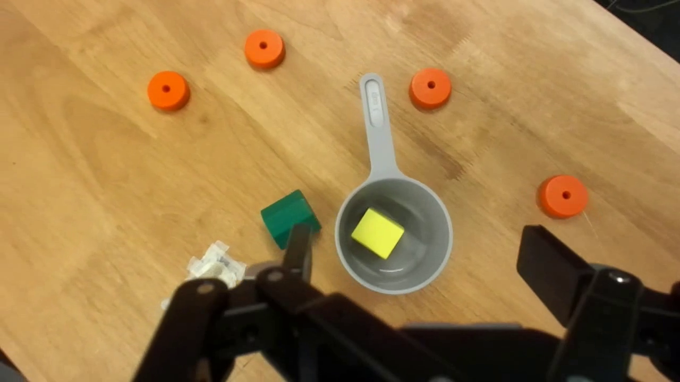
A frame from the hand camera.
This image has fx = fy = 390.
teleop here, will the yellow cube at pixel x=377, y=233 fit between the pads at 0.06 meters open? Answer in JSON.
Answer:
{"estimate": true}
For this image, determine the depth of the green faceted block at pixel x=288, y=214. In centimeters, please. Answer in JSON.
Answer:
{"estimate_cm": 30.8}
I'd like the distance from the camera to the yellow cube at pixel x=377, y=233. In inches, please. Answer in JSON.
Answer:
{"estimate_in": 12.1}
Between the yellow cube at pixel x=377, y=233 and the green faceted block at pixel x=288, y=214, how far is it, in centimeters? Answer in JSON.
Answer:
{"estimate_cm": 7.2}
